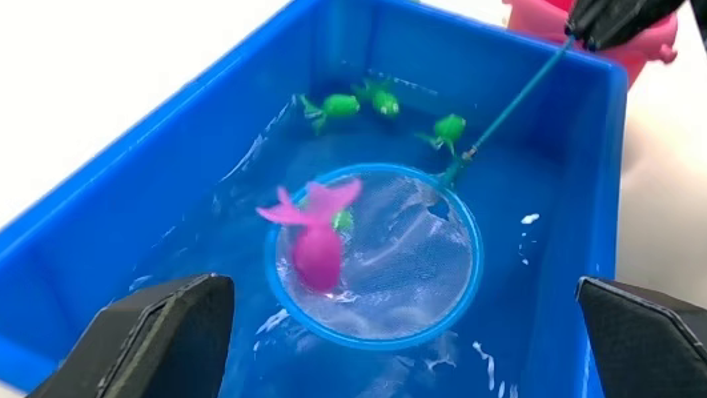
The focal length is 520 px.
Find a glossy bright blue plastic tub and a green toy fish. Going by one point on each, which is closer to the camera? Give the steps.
Glossy bright blue plastic tub: pixel (41, 277), depth ≈ 16.8 cm
Green toy fish: pixel (337, 107), depth ≈ 32.6 cm
Comparison: 16.8 < 32.6
Closer to the camera: glossy bright blue plastic tub
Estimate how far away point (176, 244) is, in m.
0.24
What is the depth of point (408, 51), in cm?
33.0
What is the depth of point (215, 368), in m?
0.09
